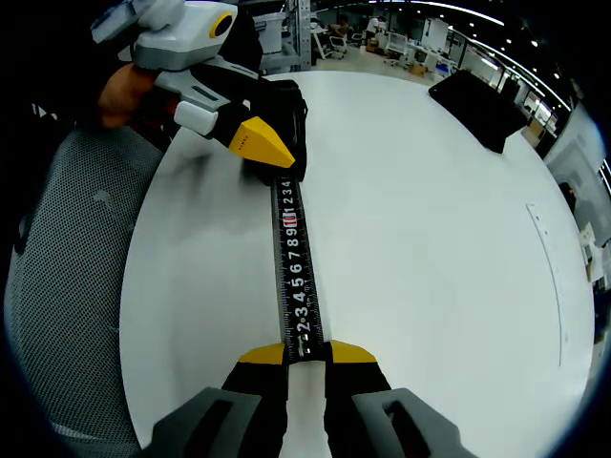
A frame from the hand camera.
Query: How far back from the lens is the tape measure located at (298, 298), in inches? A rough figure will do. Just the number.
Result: 5
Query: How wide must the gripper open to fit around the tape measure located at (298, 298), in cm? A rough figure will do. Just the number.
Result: 2
